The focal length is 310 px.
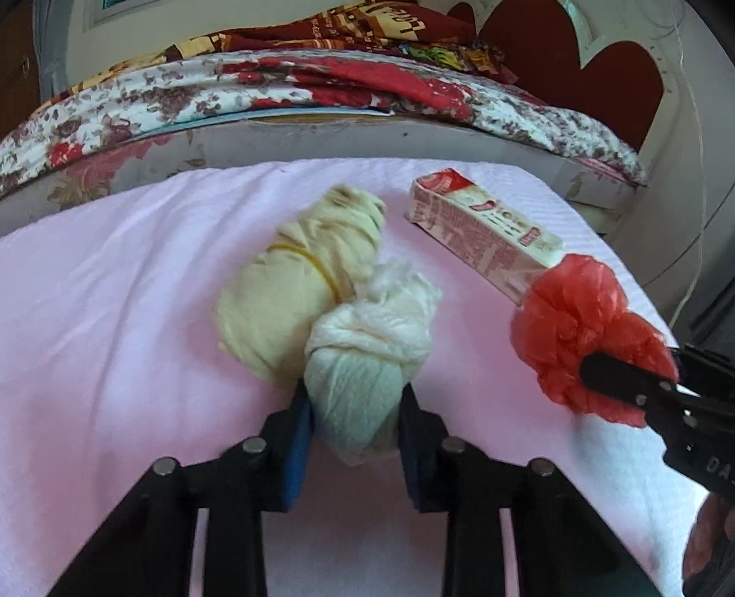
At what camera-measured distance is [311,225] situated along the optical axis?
0.461 ft

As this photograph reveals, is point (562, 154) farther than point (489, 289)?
Yes

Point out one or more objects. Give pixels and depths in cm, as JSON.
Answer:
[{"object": "white knotted bag", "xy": [369, 351], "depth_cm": 10.2}]

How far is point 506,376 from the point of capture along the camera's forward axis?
146mm

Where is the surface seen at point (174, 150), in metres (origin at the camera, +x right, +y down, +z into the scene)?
(-0.205, -0.164, 0.252)

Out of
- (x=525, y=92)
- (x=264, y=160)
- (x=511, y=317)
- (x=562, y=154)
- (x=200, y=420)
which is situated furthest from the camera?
(x=525, y=92)

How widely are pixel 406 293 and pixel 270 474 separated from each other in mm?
80

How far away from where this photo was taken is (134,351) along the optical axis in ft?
0.388

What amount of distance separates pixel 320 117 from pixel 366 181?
4.71 inches

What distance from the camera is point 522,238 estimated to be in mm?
174

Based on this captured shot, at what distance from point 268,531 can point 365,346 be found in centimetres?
8.1

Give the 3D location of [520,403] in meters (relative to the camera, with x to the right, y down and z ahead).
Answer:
(0.080, 0.053, 0.136)

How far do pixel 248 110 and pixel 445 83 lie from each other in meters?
0.277

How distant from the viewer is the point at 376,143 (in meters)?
0.335

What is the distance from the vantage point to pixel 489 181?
305 millimetres

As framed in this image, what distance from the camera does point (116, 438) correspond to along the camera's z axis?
89 millimetres

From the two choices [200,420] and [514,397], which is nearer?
[200,420]

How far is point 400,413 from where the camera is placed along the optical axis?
0.098 metres
